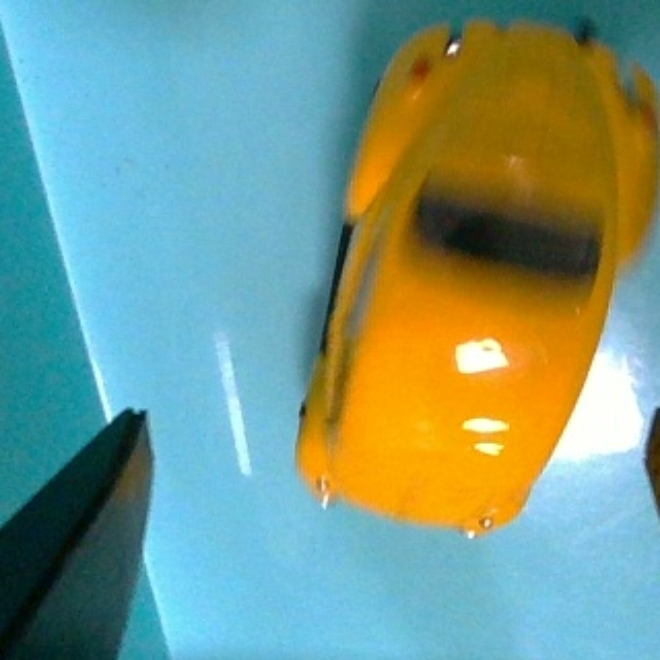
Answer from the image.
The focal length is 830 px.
At which pixel can you see the yellow beetle toy, and how far away, in inches?
column 481, row 277, 4.3 inches
